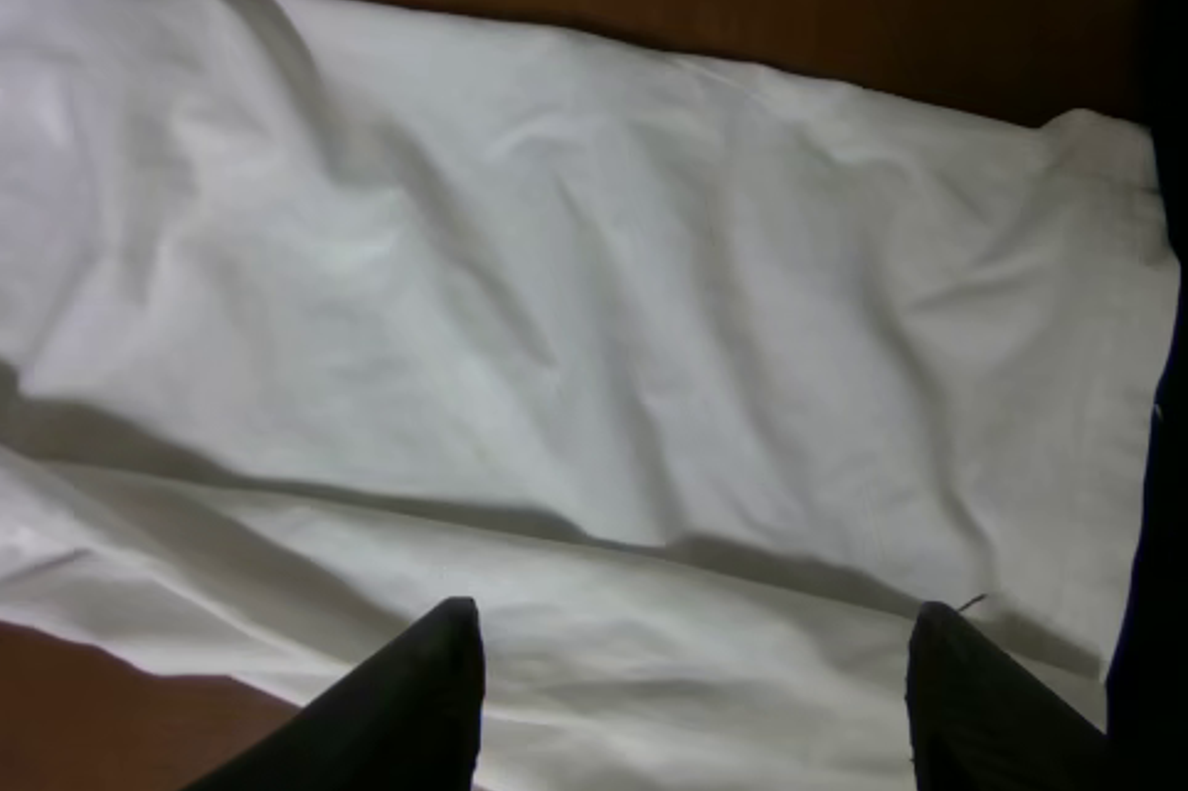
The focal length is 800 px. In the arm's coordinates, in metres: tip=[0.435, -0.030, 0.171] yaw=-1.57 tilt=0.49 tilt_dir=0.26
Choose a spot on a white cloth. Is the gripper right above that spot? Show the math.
White cloth: pixel (570, 326)
Spot straight below the gripper: (771, 498)
Offset right in the image ≈ -0.071 m
Offset up in the image ≈ 0.059 m
Image right, in the arm's axes = (cos(yaw), sin(yaw)) = (cos(-1.57), sin(-1.57)) = (0.001, -1.000)
Image up, in the arm's axes = (-sin(yaw), cos(yaw)) = (1.000, 0.001)
Move = offset right × image right + offset up × image up = -0.071 × (0.001, -1.000) + 0.059 × (1.000, 0.001) = (0.059, 0.071) m
New position = tip + move = (0.435, -0.030) + (0.059, 0.071) = (0.494, 0.041) m
Distance to move = √(0.059² + 0.071²) = 0.092 m
Lined up (within 0.02 m)? 0.092 ≥ 0.02, so no
